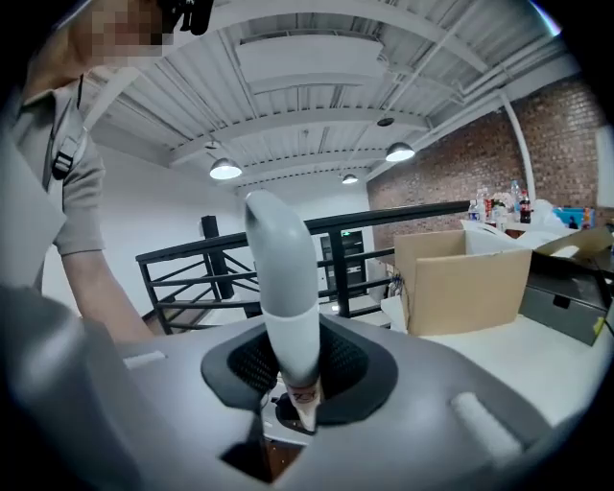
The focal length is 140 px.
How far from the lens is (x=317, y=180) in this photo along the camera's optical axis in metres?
5.951

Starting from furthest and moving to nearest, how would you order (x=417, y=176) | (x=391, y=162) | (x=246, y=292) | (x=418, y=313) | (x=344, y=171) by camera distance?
(x=344, y=171) → (x=246, y=292) → (x=391, y=162) → (x=417, y=176) → (x=418, y=313)

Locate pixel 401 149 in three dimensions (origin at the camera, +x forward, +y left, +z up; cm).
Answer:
(190.0, -162.5, 153.2)

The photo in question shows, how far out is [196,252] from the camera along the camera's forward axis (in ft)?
2.445

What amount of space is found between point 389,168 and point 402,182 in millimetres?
854

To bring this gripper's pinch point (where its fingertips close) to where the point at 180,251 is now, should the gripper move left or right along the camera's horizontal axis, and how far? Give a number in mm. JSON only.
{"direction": "left", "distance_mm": 747}

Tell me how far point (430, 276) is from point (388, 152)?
2.873 meters

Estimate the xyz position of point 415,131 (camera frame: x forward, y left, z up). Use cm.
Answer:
(265.1, -290.3, 283.5)

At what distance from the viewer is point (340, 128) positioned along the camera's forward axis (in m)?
2.833

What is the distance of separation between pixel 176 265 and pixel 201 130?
2670 millimetres

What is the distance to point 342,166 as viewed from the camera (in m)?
5.487

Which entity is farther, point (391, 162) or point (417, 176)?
point (391, 162)

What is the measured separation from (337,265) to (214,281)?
2.382 ft

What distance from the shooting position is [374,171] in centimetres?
482.8

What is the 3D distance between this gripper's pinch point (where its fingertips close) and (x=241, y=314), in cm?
239.5

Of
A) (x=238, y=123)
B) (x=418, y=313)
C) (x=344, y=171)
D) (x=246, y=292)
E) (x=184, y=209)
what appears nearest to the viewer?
(x=418, y=313)

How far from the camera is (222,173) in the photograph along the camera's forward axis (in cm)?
208.0

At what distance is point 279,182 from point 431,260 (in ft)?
21.009

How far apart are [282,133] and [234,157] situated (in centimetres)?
150.8

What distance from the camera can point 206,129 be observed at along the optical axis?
2.021m

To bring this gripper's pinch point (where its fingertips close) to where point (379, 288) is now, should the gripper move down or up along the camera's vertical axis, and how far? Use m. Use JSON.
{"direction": "down", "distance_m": 1.928}

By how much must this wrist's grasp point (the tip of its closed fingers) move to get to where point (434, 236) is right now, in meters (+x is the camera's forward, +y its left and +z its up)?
(0.188, -0.337, 0.065)

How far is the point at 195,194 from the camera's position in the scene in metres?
3.114

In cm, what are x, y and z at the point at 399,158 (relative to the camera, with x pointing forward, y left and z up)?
(216.4, -175.7, 151.5)

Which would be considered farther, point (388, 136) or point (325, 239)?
point (325, 239)

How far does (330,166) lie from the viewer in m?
5.387

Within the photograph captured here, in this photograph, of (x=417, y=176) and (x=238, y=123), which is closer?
(x=238, y=123)
